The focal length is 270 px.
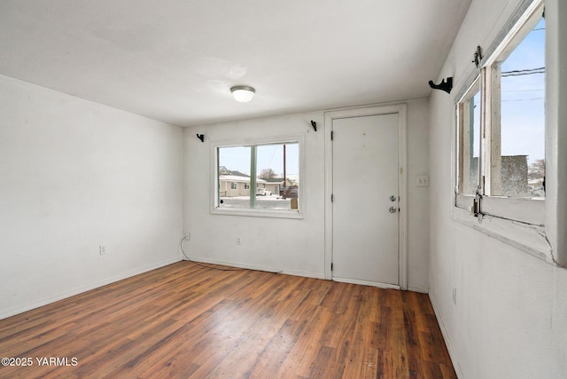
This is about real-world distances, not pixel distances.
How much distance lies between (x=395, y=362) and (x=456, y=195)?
126 cm

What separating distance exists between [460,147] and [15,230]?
4.05 meters

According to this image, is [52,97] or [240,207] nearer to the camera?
[52,97]

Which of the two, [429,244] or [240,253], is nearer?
[429,244]

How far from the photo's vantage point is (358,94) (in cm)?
307

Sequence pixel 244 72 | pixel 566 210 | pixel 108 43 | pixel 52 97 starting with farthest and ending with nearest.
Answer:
pixel 52 97
pixel 244 72
pixel 108 43
pixel 566 210

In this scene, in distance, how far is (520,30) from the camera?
101 cm

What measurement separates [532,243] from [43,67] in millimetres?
3553

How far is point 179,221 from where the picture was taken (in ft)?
15.3

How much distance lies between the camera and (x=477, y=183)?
4.94 feet

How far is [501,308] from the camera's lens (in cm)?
108

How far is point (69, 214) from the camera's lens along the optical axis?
3094mm

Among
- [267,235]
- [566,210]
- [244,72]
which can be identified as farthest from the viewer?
[267,235]

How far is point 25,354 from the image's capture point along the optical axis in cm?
200

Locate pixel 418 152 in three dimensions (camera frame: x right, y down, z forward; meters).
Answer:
(1.64, -0.45, 3.22)

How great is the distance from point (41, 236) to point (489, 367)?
3900mm

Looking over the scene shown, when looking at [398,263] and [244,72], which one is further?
[398,263]

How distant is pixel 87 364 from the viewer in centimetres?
188

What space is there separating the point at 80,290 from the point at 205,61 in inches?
119

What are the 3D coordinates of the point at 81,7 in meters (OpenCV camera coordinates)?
(-1.21, -1.09, 1.59)

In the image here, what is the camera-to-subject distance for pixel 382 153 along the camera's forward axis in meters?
3.38

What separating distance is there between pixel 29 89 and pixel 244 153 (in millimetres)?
2573

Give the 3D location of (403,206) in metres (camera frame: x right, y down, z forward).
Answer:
(1.48, 0.21, 3.27)
